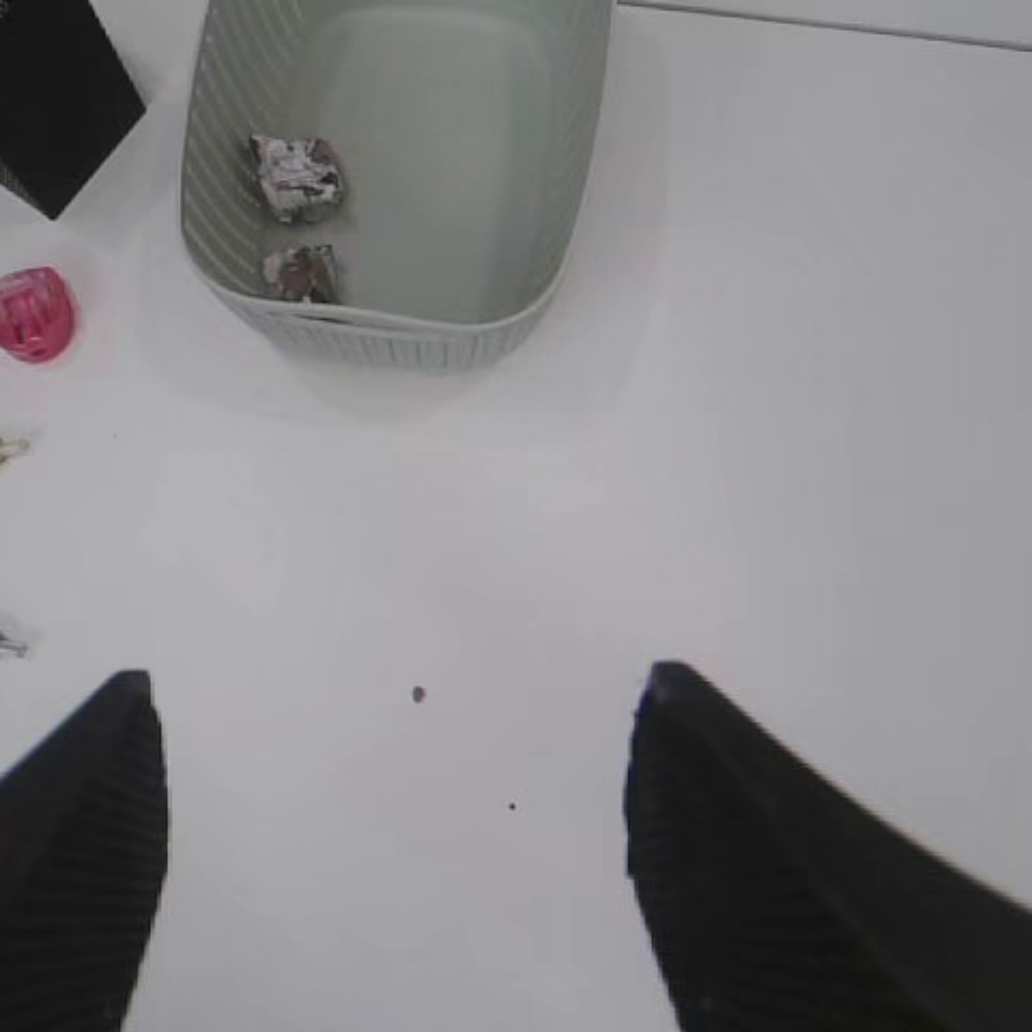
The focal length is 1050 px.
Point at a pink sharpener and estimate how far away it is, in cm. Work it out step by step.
Location: (24, 306)
Opposite edges: (15, 273), (44, 362)
Apparent span = sqrt((44 - 15)^2 + (362 - 273)^2) = 94 px
Real span ≈ 4.2 cm
Depth = focal length * real span / apparent span = 1050 * 4.2 / 94 = 46.9 cm
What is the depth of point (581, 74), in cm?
45.5
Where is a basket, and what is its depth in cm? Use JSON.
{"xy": [454, 108], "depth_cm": 49.7}
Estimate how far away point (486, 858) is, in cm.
42.7
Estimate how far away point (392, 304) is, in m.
0.48
